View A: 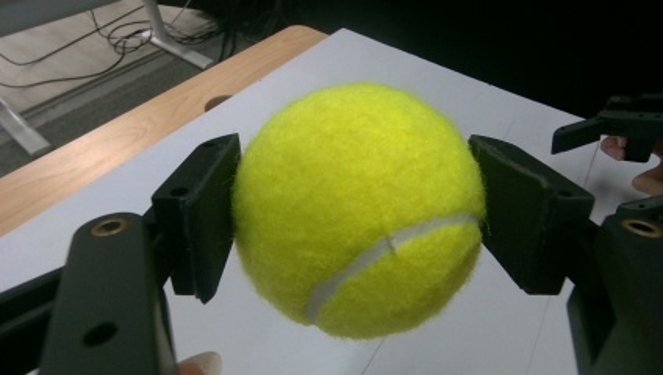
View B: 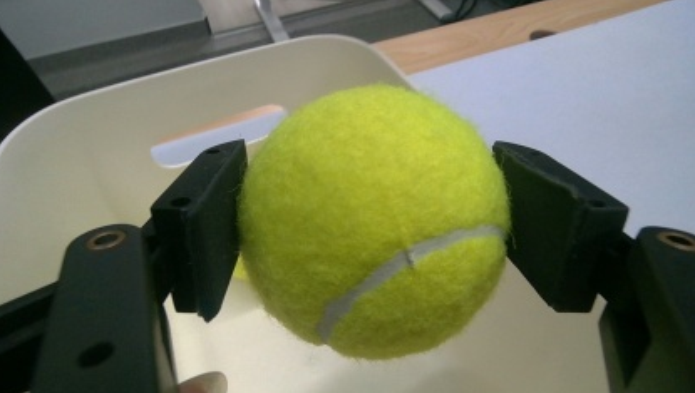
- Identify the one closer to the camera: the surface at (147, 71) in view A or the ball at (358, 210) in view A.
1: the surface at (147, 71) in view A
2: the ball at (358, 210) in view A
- 2
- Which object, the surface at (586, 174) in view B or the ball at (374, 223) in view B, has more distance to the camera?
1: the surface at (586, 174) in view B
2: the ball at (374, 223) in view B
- 1
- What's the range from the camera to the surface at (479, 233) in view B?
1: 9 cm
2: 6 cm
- 2
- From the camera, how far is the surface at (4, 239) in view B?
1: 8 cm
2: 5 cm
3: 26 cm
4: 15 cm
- 4
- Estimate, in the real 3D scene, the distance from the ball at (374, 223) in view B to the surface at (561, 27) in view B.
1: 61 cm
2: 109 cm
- 1
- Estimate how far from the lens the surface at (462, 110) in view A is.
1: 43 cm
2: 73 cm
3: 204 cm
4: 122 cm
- 1
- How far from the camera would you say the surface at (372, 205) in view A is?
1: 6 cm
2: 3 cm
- 1
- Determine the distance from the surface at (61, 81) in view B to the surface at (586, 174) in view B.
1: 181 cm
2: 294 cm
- 1
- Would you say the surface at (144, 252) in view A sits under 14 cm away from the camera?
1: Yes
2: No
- 1
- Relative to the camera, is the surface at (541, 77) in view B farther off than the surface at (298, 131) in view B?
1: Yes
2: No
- 1
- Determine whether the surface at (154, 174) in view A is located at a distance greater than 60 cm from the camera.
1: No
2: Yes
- 1
